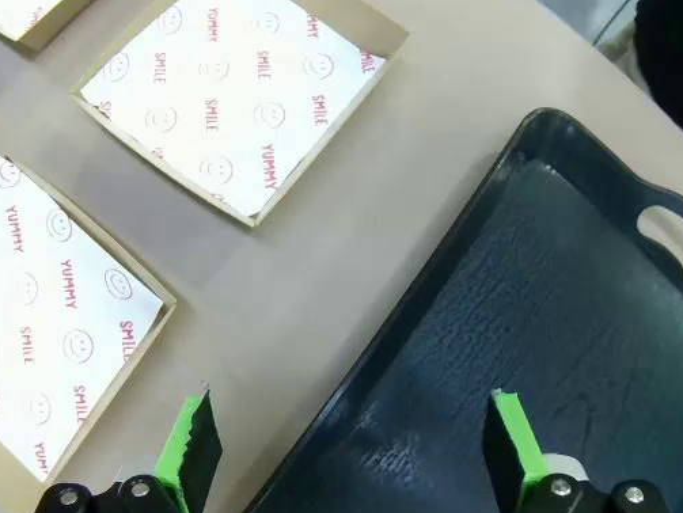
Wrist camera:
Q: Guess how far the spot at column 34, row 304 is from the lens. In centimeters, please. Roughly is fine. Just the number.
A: 23
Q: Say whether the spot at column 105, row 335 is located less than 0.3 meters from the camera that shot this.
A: yes
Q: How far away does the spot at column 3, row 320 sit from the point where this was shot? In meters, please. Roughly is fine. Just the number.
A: 0.23
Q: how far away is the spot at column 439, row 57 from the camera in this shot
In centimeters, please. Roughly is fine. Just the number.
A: 29
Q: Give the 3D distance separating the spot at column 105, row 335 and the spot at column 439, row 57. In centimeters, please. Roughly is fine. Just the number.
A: 26
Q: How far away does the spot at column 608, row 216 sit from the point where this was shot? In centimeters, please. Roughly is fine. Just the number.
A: 28
